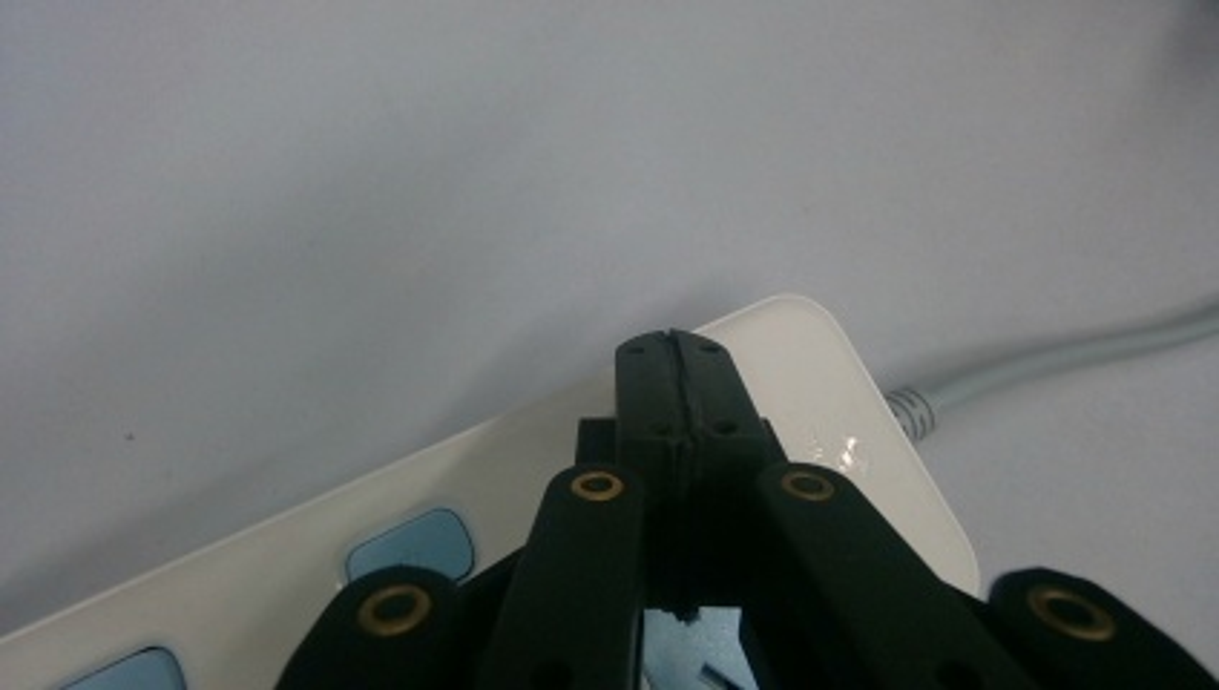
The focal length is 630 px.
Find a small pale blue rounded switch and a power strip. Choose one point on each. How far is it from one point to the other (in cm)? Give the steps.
Small pale blue rounded switch: pixel (429, 541), depth ≈ 10.1 cm
Power strip: pixel (217, 613), depth ≈ 9.1 cm
Difference across the image ≈ 3.0 cm
Depth difference = 10.1 - 9.1 = 1.0 cm
Straight-line distance = √(difference across the image² + depth difference²) = √(3.0² + 1.0²) = 3.2 cm
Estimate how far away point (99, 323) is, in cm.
12.6
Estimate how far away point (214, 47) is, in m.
0.150
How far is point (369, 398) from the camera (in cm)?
13.3
